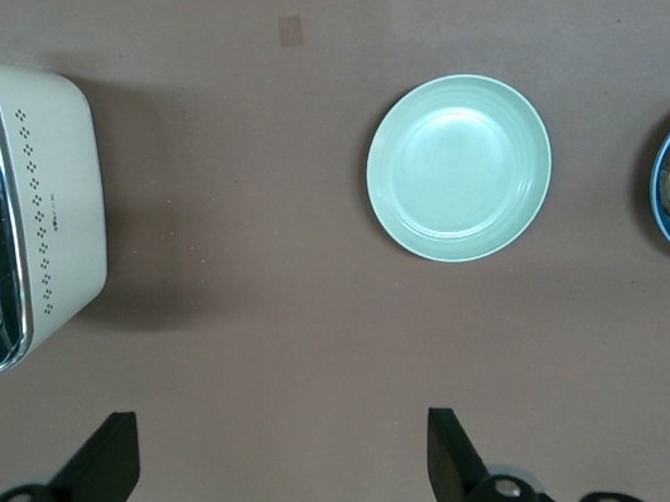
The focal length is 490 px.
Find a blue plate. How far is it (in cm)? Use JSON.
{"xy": [459, 154], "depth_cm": 53.2}
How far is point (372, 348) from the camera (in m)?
0.585
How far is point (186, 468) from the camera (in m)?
0.613
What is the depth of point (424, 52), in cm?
51.3
